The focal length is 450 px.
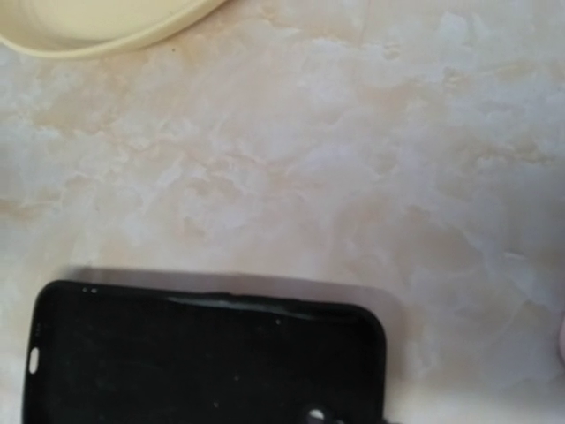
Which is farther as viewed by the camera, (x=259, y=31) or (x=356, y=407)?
(x=259, y=31)

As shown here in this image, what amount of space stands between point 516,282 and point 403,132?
0.244 ft

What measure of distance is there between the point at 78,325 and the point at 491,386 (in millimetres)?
172

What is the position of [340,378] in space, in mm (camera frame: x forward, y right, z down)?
(161, 23, 62)

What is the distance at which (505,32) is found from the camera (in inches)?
7.11

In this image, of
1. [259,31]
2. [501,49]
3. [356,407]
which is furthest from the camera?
[259,31]

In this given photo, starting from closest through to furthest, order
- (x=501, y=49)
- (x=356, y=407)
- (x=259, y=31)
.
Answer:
(x=356, y=407), (x=501, y=49), (x=259, y=31)

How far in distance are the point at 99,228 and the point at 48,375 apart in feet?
0.234

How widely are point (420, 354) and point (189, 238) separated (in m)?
0.104

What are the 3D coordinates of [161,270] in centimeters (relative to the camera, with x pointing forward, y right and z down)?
(18.7, -4.9, 2.5)

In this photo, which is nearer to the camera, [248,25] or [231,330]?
[231,330]

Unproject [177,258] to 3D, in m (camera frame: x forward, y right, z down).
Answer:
(0.187, -0.042, 0.019)

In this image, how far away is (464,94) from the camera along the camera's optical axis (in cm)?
17.8

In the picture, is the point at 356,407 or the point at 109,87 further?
the point at 109,87

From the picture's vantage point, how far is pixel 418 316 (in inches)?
6.40

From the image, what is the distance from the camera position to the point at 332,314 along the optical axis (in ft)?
0.545

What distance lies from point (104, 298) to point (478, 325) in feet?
0.502

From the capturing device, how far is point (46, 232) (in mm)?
204

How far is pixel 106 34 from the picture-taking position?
0.220 metres

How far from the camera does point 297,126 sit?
19.0cm

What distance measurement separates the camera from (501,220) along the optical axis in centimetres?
16.4

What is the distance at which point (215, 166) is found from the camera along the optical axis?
0.193 meters

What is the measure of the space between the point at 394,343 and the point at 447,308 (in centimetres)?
2.4
